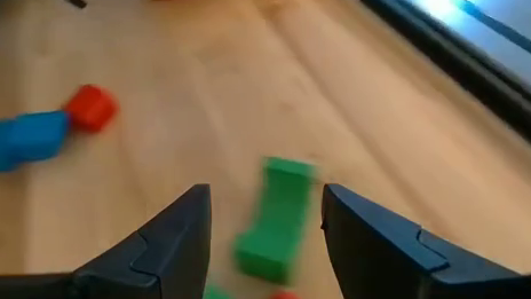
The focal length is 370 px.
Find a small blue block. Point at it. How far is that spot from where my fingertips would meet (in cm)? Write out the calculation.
Where the fingertips would meet: pixel (272, 199), depth ≈ 10.9 cm
Small blue block: pixel (39, 132), depth ≈ 25.9 cm
Ahead = object depth - fingertip depth = 25.9 - 10.9 = 15.0 cm
Right of the fingertips ≈ -14.8 cm
Down from the fingertips ≈ -2.1 cm
Distance = √(ahead² + right² + down²) = √(15.0² + (-14.8)² + (-2.1)²) = 21.2 cm
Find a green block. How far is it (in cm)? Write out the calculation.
Location: (266, 249)
Edges: (257, 277), (294, 161)
Apparent span = √((294 - 257)² + (277 - 161)²) = 122 px
True span ≈ 6.5 cm
Distance = focal length × true span / apparent span = 370 × 6.5 / 122 = 19.7 cm
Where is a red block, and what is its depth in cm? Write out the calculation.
Location: (93, 107)
Edges: (74, 127), (105, 91)
Apparent span = √((105 - 74)² + (127 - 91)²) = 48 px
True span ≈ 3.5 cm
Distance = focal length × true span / apparent span = 370 × 3.5 / 48 = 27.0 cm
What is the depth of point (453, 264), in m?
0.061
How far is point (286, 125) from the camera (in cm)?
26.9
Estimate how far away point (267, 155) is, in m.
0.253
